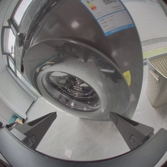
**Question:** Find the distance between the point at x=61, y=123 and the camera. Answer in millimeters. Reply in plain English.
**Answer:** Maybe 732 mm.

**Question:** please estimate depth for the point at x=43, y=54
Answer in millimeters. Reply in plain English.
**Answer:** Estimated at 135 mm.

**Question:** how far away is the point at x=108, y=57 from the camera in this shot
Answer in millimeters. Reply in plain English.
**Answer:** Roughly 105 mm from the viewpoint.

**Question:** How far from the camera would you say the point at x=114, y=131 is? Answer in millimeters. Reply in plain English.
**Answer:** Around 359 mm.

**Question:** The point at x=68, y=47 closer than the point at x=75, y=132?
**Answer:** Yes

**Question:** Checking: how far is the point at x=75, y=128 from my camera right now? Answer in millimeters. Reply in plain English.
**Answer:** Roughly 575 mm from the viewpoint.

